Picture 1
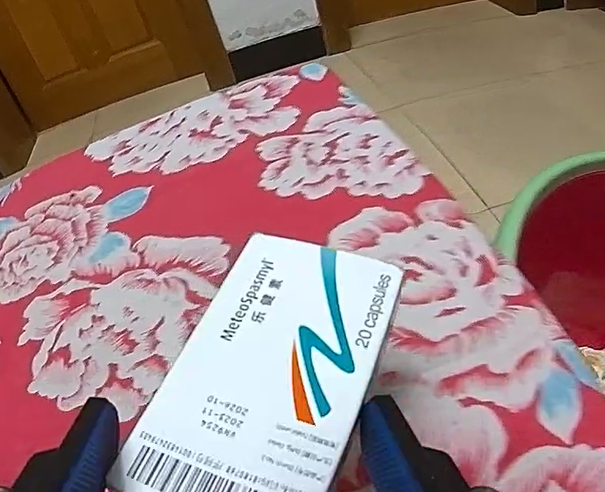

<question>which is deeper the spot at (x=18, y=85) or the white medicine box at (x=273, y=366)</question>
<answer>spot at (x=18, y=85)</answer>
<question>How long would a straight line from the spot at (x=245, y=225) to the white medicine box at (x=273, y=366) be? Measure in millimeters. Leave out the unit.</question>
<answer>166</answer>
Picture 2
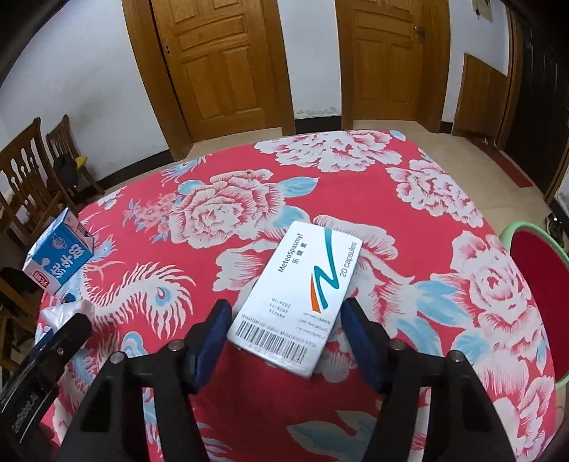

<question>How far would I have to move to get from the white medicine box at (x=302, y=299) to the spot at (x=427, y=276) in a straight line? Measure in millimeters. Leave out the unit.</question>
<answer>91</answer>
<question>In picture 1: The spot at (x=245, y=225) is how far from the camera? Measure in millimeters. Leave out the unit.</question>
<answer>273</answer>
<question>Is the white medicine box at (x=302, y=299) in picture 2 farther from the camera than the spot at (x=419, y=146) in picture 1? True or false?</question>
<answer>false</answer>
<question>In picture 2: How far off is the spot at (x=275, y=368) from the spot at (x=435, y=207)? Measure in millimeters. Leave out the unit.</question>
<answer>187</answer>
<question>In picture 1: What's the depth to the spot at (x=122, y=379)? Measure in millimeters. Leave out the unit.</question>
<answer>213</answer>
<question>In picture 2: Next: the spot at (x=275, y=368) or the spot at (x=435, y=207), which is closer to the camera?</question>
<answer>spot at (x=275, y=368)</answer>
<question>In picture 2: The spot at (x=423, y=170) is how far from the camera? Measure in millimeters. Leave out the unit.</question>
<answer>202</answer>
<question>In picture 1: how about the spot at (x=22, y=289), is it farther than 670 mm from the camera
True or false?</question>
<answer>false</answer>
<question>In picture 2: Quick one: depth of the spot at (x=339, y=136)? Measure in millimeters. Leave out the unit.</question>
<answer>263</answer>
